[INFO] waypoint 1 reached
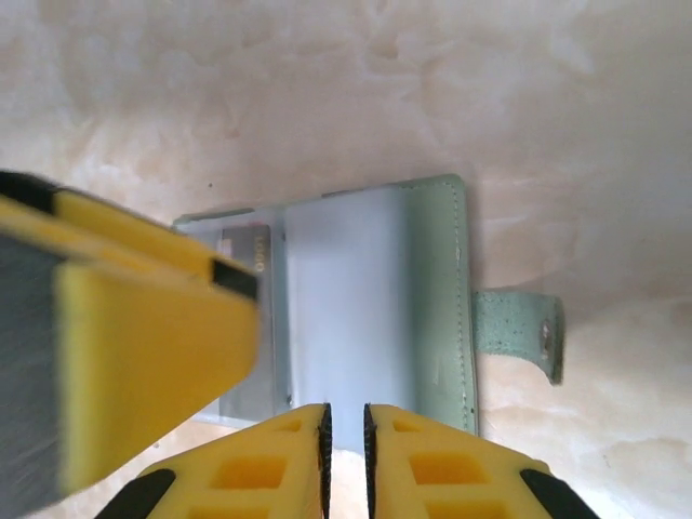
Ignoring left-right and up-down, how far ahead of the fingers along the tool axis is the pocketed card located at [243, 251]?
I'd say 11.0 centimeters.
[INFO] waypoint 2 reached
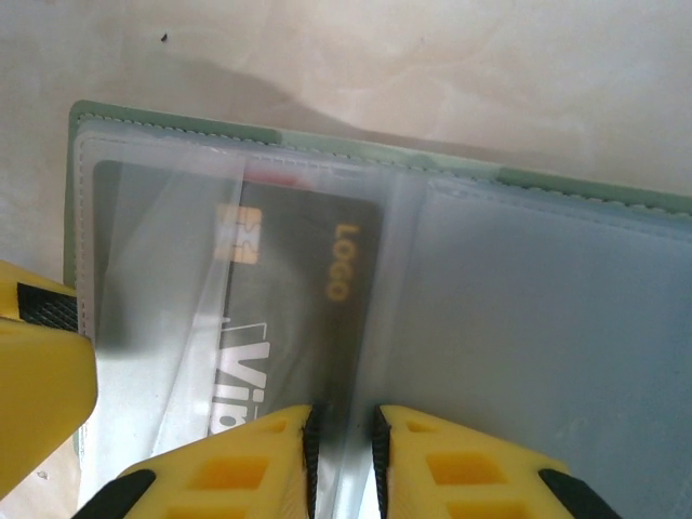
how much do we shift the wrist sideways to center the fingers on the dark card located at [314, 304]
Approximately 0.7 centimeters left.
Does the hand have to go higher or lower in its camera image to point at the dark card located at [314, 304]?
Up from the camera's view.
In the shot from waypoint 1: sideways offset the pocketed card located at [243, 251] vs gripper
4.7 centimeters left.
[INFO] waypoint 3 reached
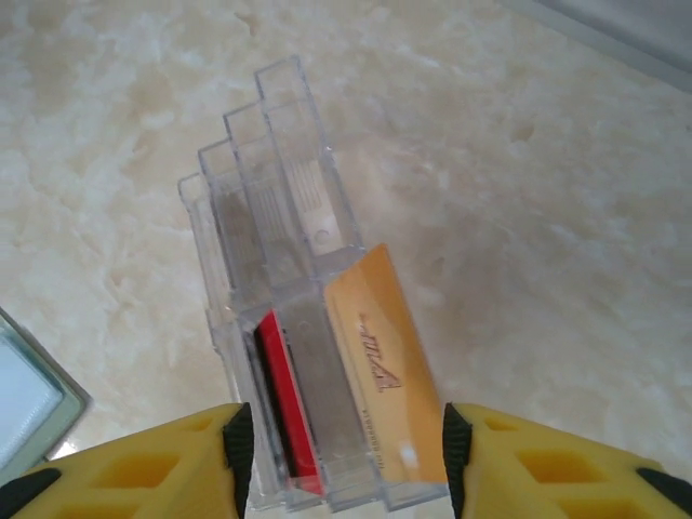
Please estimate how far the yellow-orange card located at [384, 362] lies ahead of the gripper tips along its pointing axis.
6.5 centimeters ahead.
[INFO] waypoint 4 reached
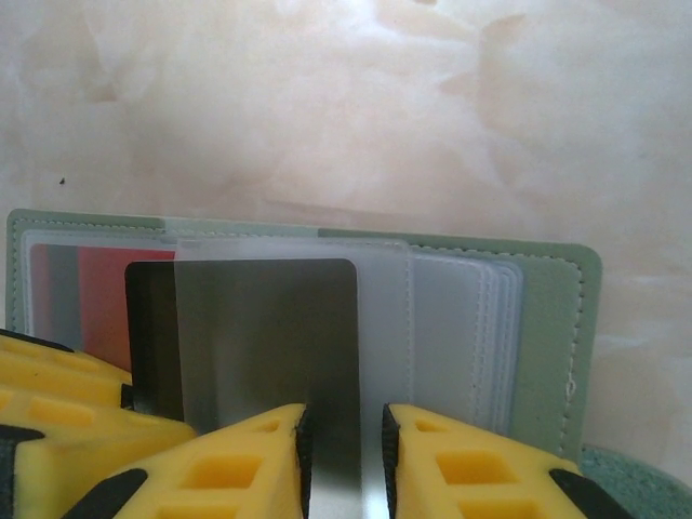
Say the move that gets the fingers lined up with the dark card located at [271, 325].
Move 1.7 centimeters left and 1.8 centimeters up to align with the dark card located at [271, 325].
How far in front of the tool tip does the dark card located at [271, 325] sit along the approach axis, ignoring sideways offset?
1.2 centimeters.
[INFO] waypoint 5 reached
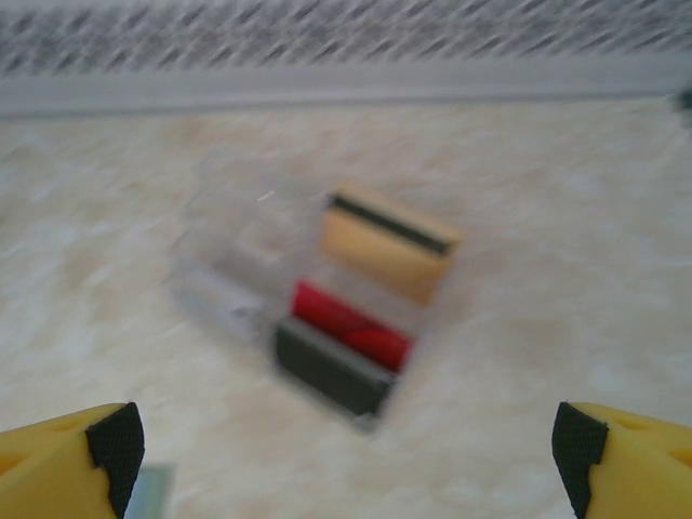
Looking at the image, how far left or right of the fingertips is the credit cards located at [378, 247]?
That's 2.1 centimeters right.
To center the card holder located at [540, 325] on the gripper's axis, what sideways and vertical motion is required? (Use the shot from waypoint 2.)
3.4 centimeters right and 3.0 centimeters up, then it's aligned.
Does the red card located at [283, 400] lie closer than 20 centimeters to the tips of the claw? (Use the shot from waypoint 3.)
Yep
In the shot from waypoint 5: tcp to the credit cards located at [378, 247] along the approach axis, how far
About 17.9 centimeters along the axis.
